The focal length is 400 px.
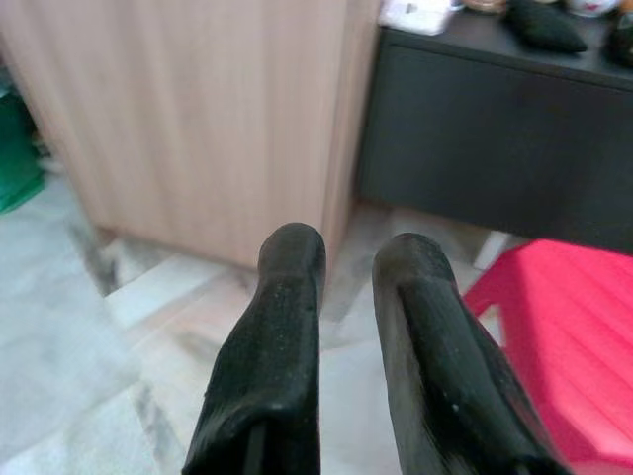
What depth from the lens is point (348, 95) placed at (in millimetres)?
536

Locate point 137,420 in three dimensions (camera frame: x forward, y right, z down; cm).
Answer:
(70.0, -31.5, 33.1)

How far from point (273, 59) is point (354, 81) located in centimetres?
11.1

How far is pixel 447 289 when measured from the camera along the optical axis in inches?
2.92

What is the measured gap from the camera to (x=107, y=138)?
2.319ft

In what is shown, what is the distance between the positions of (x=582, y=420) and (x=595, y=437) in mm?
15

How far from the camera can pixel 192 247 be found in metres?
0.87

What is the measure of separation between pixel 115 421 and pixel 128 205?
1.340 ft

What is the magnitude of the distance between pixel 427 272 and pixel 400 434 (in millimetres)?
31

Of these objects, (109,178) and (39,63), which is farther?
(109,178)

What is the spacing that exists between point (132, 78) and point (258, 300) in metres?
0.64

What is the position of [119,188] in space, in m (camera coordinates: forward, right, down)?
(0.796, -0.393, -0.086)

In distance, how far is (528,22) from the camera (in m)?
0.64

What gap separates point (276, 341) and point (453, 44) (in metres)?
0.66

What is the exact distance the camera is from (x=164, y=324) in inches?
32.95

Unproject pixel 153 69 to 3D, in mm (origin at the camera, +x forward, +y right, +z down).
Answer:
(585, -238, -236)

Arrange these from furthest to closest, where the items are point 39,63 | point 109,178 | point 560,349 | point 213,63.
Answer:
point 109,178 > point 39,63 > point 213,63 > point 560,349

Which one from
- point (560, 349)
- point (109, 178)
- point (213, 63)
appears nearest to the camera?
point (560, 349)

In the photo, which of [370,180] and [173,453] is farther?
[370,180]

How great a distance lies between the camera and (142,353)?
0.79 meters

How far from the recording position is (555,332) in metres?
0.40

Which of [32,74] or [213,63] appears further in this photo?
[32,74]

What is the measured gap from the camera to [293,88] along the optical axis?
544 mm
